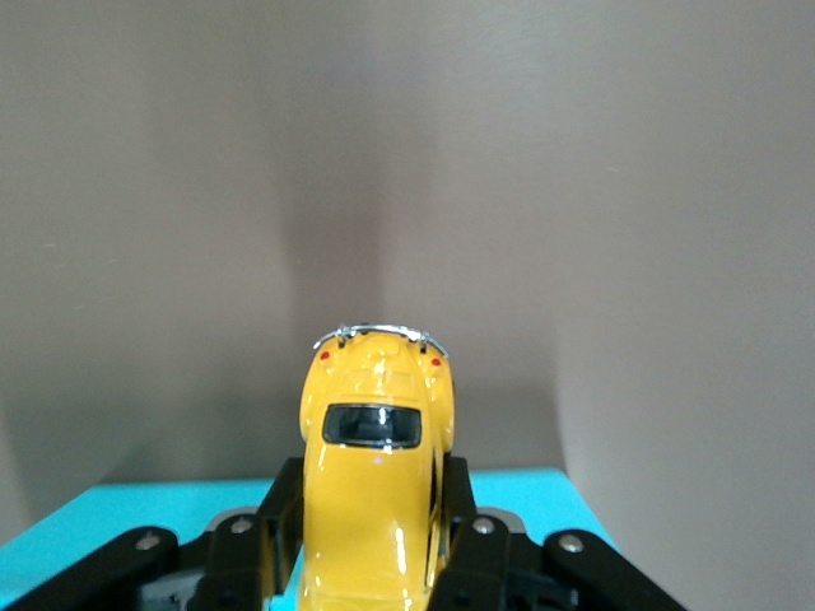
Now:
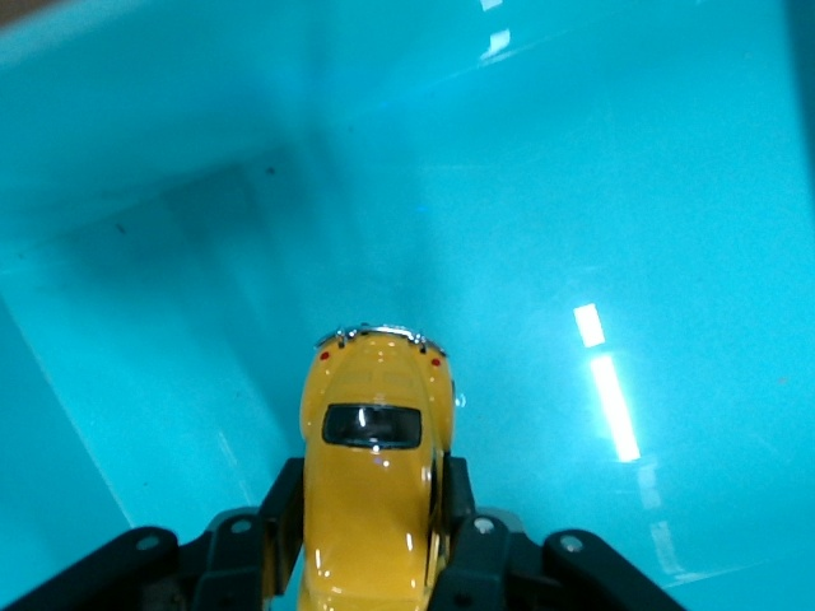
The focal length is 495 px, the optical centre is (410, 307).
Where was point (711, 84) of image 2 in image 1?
hidden
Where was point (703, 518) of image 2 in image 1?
out of view
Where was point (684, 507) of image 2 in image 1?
out of view
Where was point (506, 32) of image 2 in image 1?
hidden
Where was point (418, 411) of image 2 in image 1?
moved
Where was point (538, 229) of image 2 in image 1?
hidden
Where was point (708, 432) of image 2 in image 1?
out of view
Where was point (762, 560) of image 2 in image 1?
out of view
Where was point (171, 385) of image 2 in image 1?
hidden
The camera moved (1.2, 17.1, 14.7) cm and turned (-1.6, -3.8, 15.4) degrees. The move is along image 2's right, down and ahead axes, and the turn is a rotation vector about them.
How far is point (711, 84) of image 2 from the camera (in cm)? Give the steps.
In image 1: hidden, so can't triangulate
Depth by eye ≈ 16.0 cm
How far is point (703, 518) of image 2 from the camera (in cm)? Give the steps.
In image 1: out of view, so can't triangulate
Depth by eye ≈ 19.8 cm
